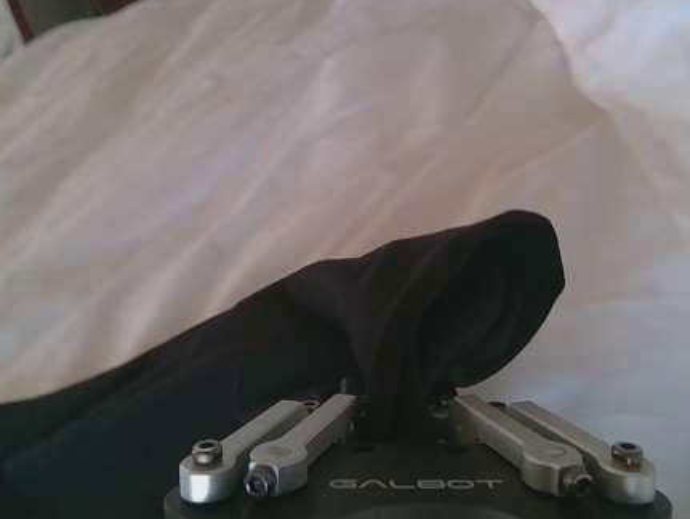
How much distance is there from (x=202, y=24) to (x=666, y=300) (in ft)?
3.181

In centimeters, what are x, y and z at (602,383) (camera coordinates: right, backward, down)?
(11.0, -26.4, 5.3)

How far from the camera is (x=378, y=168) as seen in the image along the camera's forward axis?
45.8 centimetres

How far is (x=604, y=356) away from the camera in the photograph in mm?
273

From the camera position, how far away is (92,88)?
923 mm

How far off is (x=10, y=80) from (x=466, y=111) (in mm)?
1158

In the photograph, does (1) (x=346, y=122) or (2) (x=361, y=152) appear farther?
(1) (x=346, y=122)

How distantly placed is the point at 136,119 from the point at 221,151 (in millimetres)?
219

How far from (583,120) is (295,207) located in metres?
0.213

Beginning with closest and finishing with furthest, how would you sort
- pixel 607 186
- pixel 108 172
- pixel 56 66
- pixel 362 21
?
pixel 607 186 → pixel 108 172 → pixel 362 21 → pixel 56 66

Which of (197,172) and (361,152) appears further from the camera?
(197,172)

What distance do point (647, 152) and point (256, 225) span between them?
0.893 feet

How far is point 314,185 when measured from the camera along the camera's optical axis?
48.5 centimetres

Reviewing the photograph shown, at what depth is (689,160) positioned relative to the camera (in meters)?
0.313

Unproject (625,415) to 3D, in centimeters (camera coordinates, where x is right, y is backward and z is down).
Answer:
(11.3, -25.0, 6.3)

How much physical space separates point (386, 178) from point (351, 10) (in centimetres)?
42.1

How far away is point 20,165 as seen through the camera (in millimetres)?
758

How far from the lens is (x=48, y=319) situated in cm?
47.3

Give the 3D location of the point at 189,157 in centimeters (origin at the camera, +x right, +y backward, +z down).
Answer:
(-15.0, -61.0, -9.9)

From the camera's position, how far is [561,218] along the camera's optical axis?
13.42 inches

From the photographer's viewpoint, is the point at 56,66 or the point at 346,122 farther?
the point at 56,66

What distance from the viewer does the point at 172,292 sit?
44.8cm

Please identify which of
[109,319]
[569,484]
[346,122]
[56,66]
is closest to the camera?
[569,484]
